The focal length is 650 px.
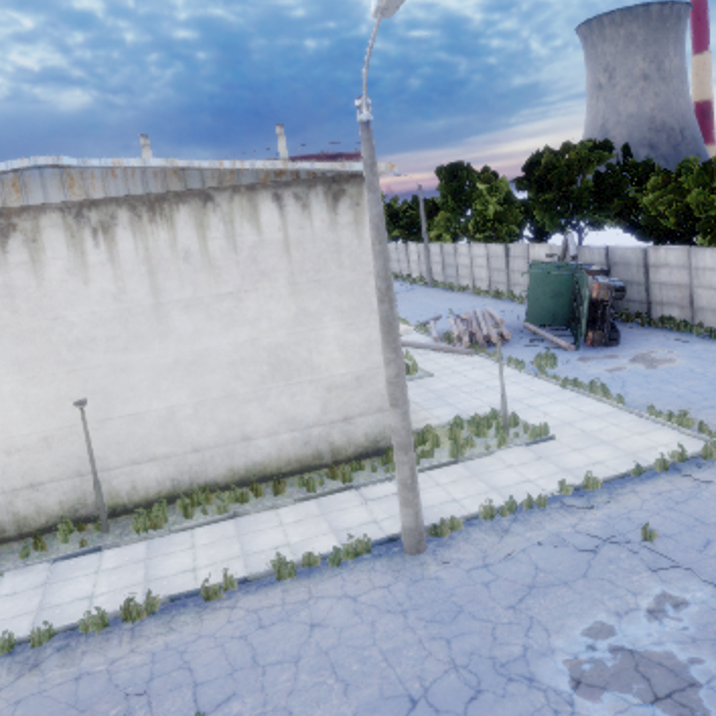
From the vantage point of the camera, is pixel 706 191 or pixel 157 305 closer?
pixel 157 305

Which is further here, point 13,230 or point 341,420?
point 341,420

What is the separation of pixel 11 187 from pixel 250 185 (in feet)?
18.0

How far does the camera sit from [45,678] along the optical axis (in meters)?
11.3

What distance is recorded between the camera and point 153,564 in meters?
14.5

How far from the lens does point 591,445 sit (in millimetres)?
17619

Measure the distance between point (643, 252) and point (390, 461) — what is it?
2043 cm

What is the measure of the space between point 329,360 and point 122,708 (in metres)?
9.81

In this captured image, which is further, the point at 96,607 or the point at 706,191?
the point at 706,191

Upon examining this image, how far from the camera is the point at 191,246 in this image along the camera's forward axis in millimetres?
16537

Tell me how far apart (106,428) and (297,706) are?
9.45 meters

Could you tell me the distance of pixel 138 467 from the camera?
1718 centimetres

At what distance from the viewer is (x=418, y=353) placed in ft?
103

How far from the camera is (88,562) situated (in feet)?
49.4

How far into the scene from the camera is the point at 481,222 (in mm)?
49763

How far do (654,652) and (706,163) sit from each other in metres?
30.3

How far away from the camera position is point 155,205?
16.1m

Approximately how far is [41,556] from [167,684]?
21.7 feet

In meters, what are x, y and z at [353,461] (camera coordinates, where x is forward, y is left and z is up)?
(18.02, 0.07, -2.78)

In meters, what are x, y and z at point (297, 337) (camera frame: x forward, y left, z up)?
(17.69, 1.61, 0.60)

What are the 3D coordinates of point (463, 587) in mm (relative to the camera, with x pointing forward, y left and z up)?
(12060, -1957, -4147)

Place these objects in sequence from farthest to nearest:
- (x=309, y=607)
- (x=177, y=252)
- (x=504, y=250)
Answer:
(x=504, y=250), (x=177, y=252), (x=309, y=607)

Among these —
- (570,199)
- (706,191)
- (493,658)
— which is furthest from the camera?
(570,199)
